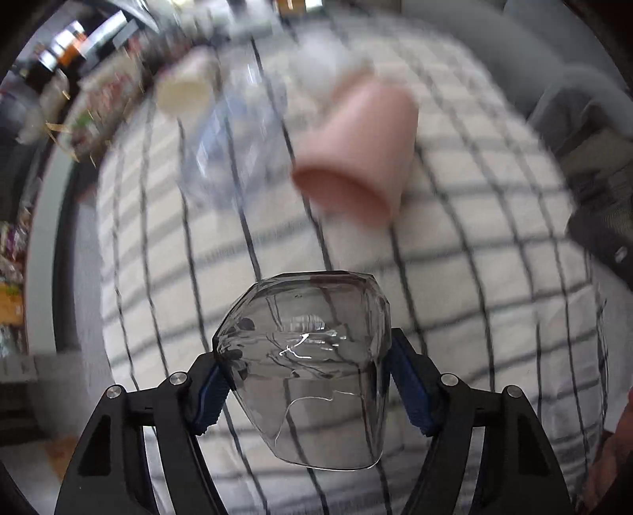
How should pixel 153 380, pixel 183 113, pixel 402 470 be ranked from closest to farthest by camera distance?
pixel 402 470 → pixel 153 380 → pixel 183 113

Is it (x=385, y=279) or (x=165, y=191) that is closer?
(x=385, y=279)

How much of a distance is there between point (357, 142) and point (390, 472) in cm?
25.4

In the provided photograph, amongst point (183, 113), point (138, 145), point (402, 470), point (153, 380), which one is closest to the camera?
point (402, 470)

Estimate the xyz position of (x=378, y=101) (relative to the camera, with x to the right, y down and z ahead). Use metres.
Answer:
(0.046, -0.120, 0.140)

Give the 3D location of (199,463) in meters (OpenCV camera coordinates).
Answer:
(-0.029, 0.049, 0.041)

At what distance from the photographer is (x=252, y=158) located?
0.174 metres

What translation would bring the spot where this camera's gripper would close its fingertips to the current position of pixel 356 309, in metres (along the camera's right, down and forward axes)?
(0.017, -0.019, -0.035)

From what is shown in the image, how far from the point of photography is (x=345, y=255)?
185mm

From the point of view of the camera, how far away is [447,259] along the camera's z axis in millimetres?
172

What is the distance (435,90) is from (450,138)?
0.076 m

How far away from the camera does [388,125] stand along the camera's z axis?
140 mm

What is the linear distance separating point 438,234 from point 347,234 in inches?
2.97

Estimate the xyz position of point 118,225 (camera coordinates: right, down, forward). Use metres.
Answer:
(-0.255, -0.057, 0.238)

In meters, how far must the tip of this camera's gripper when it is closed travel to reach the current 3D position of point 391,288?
0.077

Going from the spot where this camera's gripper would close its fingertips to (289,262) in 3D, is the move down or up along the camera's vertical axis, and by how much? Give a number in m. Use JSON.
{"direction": "up", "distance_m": 0.040}

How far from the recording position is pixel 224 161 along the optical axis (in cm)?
16.2

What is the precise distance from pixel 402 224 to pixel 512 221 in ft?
0.373

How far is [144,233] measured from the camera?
225 mm

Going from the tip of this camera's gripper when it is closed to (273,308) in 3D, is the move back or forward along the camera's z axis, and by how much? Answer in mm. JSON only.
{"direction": "back", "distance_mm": 35}

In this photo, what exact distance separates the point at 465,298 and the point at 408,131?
13.6 centimetres

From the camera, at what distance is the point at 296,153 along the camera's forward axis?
20.7cm

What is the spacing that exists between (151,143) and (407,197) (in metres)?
0.333

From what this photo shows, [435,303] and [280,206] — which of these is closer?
[435,303]

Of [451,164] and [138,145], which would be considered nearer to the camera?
[451,164]

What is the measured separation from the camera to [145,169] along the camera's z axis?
0.243 meters

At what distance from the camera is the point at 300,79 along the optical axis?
0.186m
